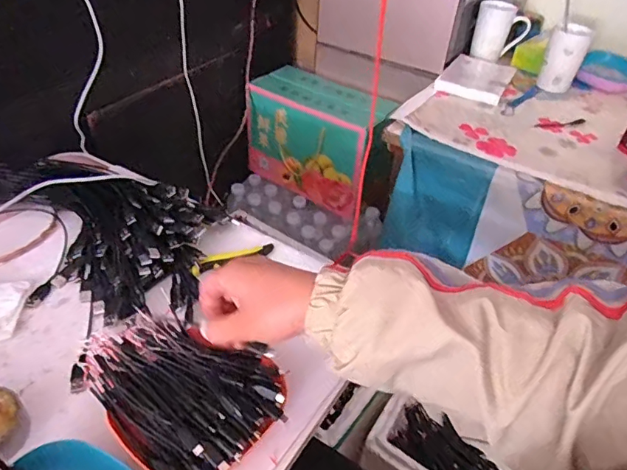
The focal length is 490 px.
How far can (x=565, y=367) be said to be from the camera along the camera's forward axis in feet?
1.079

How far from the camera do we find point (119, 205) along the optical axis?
613 millimetres

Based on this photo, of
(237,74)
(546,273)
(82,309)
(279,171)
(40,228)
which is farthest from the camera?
(279,171)

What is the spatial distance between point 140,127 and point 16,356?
1.709 ft

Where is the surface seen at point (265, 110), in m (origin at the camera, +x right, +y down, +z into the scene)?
(-0.110, -0.282, 1.112)

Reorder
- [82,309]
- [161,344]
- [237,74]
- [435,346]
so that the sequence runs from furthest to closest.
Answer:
[237,74] > [82,309] > [161,344] > [435,346]

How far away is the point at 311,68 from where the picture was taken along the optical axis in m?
1.174

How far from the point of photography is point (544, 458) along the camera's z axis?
1.135 feet

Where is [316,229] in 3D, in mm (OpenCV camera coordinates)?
(8, -13, 1146)

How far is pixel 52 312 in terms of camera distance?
53.5 centimetres

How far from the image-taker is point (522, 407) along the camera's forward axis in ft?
1.098

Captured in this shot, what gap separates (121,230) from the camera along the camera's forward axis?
576 mm

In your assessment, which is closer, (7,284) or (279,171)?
(7,284)

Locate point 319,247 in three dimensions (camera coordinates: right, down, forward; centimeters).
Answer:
(1.4, 2.9, 108.8)

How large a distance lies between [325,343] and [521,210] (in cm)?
53.3

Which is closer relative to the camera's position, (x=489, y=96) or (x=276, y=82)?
(x=489, y=96)

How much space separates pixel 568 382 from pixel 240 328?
23.6cm

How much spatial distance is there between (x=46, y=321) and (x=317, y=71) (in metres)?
0.856

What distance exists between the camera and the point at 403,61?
103.4 centimetres

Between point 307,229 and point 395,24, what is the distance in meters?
0.461

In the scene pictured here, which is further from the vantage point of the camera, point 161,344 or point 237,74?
point 237,74

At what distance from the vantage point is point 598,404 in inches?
11.97

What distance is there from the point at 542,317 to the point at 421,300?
0.091m
